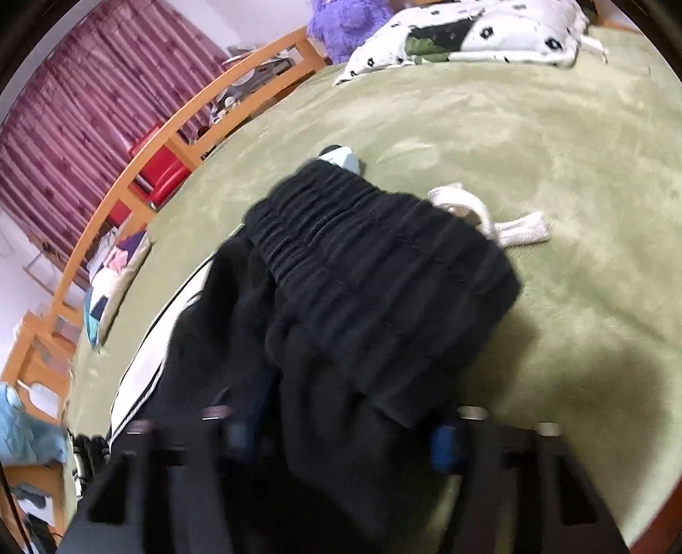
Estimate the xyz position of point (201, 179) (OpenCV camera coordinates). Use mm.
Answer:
(-441, -314, 749)

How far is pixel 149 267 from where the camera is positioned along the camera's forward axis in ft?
1.776

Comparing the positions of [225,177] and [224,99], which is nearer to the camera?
[225,177]

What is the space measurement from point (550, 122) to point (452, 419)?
0.230 m

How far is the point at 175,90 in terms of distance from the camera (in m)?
1.569

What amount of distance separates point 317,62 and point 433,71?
849 mm

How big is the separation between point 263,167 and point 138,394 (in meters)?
0.385

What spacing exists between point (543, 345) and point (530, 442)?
4.3 centimetres

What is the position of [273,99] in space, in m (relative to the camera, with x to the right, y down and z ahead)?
(-0.276, -0.736, 0.930)

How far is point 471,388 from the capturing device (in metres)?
0.094

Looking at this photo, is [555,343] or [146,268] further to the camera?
[146,268]

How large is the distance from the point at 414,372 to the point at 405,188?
0.483ft

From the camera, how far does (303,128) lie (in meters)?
0.463

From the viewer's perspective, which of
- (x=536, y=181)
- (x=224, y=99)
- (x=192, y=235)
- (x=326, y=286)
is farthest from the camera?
(x=224, y=99)

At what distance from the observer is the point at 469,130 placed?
0.189 m

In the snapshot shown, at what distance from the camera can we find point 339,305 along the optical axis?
3.54 inches

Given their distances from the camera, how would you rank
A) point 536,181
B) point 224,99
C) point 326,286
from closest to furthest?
1. point 326,286
2. point 536,181
3. point 224,99

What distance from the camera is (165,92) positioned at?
4.998 feet

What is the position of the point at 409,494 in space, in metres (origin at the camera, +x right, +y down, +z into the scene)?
(0.027, 0.085, 0.080)

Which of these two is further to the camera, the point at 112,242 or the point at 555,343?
the point at 112,242

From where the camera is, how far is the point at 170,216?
71.7 cm

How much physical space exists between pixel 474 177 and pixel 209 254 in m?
0.313

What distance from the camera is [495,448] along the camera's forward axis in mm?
57
